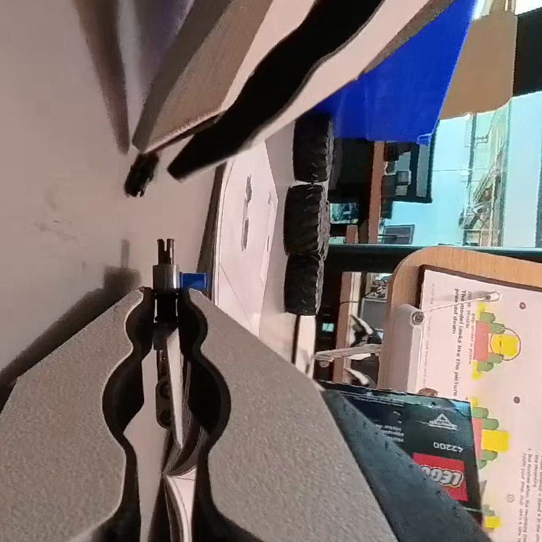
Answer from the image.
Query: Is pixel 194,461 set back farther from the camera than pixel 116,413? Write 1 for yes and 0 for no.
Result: 1
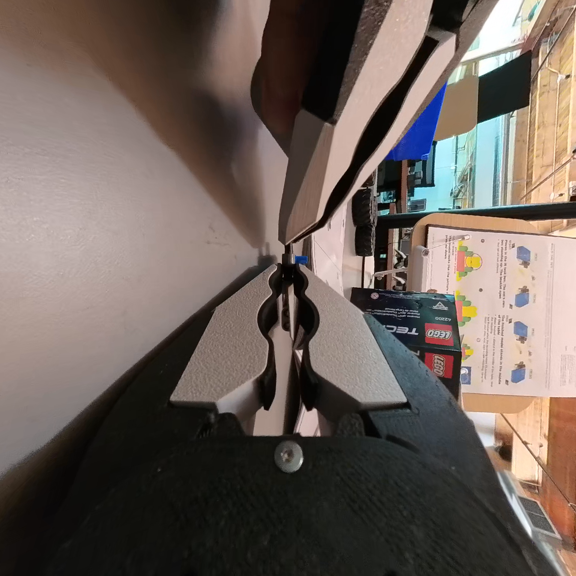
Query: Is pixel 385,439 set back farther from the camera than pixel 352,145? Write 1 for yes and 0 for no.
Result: 0
